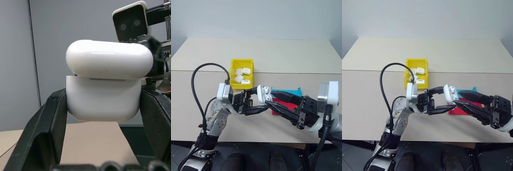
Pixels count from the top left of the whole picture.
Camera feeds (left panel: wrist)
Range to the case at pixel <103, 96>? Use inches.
Around 3.5 in.
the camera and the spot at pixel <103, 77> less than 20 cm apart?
Yes.
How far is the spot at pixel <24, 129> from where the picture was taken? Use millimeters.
Its depth is about 63 mm.
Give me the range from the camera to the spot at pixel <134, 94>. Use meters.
0.088 m, roughly.
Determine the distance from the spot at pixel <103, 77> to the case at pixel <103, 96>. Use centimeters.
~1.4 cm
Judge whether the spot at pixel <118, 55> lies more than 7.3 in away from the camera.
No.
